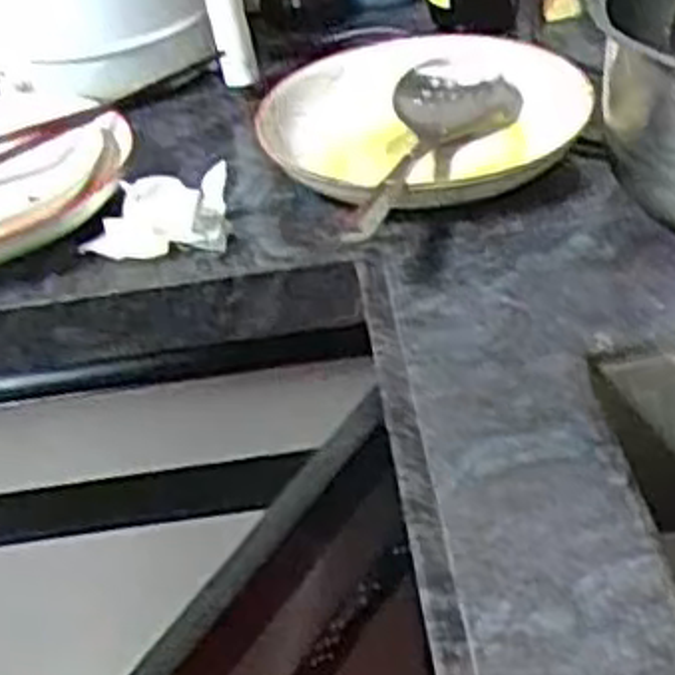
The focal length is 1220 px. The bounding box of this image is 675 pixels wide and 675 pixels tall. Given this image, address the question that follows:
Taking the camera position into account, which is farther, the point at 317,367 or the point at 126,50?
the point at 126,50

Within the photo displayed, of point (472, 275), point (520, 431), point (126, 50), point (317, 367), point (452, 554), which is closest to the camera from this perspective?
point (452, 554)

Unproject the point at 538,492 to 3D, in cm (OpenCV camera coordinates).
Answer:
(8.6, 6.6, 51.7)

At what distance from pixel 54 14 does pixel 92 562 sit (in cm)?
37.7

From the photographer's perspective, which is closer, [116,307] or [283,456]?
[116,307]

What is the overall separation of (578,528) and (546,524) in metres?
0.014

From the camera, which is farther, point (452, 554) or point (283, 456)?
point (283, 456)

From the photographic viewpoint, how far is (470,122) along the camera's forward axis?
0.776 meters

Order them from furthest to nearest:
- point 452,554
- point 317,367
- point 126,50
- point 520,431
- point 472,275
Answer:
1. point 126,50
2. point 317,367
3. point 472,275
4. point 520,431
5. point 452,554

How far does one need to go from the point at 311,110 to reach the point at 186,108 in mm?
108

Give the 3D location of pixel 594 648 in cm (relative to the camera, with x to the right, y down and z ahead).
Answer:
(9.4, 11.4, 44.2)

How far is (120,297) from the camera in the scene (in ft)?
2.247

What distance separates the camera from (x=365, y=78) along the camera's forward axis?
82.2 cm

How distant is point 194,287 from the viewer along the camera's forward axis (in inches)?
26.94

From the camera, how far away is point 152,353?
71.2 cm

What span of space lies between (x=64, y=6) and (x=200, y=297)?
28.9 centimetres

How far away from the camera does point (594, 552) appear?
47.9 cm

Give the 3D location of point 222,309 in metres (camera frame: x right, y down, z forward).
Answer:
(-0.065, -0.016, 0.685)

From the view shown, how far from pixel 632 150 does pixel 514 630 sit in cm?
32.5

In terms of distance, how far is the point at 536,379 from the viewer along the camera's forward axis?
1.911 feet

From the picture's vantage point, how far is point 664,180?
2.171 ft

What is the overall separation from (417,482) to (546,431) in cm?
6.7

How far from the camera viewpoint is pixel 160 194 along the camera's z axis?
69.8 centimetres
